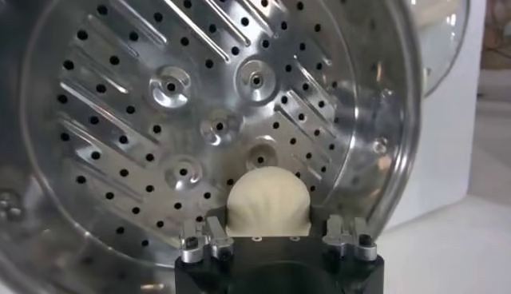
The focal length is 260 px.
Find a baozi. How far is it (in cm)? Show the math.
Pixel: (267, 200)
Edge pixels: (227, 203), (310, 201)
Size in pixels = √((310 - 227)² + (203 - 201)²) = 83 px
True size ≈ 7.1 cm
Distance = focal length × true size / size in pixels = 260 × 7.1 / 83 = 22.2 cm
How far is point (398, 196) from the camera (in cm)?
22.3
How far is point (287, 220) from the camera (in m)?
0.222
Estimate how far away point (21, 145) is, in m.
0.184
